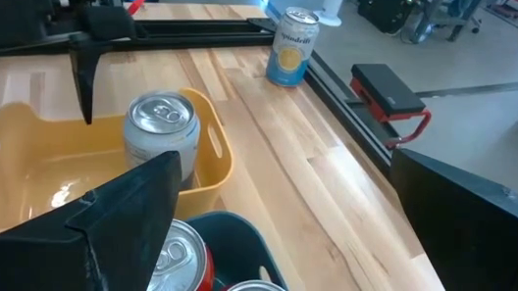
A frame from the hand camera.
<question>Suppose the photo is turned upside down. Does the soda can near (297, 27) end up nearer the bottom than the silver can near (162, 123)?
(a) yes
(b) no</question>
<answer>a</answer>
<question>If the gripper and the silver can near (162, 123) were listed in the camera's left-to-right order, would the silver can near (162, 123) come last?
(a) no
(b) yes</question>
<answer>a</answer>
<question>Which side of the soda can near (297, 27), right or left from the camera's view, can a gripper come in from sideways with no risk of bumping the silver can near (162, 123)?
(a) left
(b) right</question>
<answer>b</answer>
